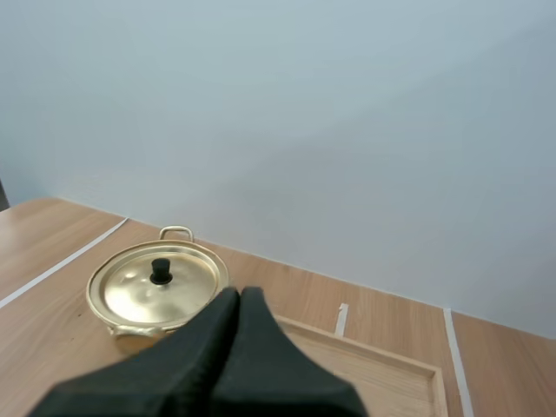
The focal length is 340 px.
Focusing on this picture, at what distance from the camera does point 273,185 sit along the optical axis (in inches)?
21.58

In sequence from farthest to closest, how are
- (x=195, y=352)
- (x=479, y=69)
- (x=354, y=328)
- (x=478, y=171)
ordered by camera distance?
1. (x=354, y=328)
2. (x=478, y=171)
3. (x=479, y=69)
4. (x=195, y=352)

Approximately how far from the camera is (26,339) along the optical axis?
0.41 meters

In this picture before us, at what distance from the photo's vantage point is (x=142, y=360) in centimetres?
6.3

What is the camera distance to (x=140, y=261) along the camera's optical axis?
455 millimetres

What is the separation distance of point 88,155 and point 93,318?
33.0 centimetres

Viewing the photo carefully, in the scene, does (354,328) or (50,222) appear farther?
(50,222)

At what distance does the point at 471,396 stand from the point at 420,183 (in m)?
0.28

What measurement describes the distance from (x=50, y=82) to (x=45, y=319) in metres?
0.41

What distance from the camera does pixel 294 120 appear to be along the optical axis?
0.49 meters

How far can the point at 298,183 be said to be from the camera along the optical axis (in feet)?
1.75

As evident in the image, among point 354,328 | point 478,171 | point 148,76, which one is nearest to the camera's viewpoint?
point 478,171

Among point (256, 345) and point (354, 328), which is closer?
point (256, 345)

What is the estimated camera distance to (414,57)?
0.41 metres

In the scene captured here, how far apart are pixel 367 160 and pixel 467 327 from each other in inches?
12.10

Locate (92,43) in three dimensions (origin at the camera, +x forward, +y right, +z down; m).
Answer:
(0.528, -0.298, -0.266)

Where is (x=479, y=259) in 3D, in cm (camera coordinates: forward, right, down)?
(50.2, 29.9, 7.2)

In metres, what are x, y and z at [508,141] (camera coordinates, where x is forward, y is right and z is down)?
(0.423, 0.290, -0.090)

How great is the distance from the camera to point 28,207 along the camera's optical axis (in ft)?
2.18

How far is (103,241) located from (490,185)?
62.6 cm

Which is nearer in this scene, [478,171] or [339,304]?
[478,171]

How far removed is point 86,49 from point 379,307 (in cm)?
62.7

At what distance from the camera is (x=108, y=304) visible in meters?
0.39
